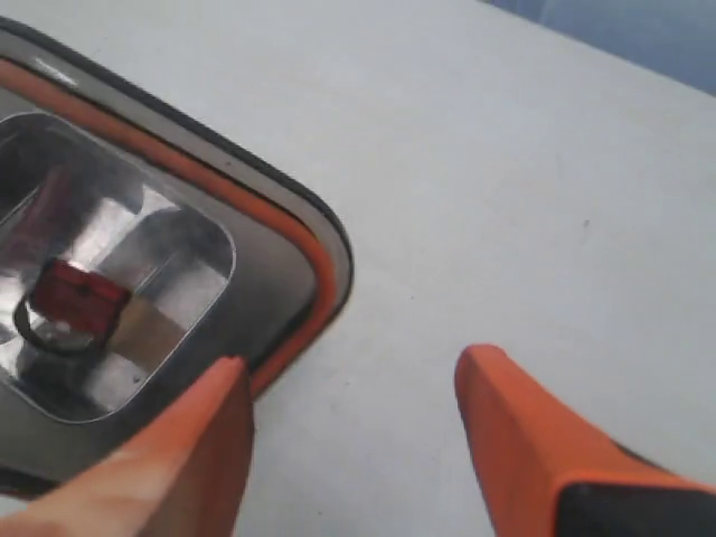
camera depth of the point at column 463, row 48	52 cm
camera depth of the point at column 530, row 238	44 cm
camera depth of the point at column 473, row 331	41 cm
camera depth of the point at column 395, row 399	38 cm
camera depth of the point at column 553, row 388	39 cm
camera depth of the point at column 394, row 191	45 cm
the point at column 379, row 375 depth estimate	39 cm
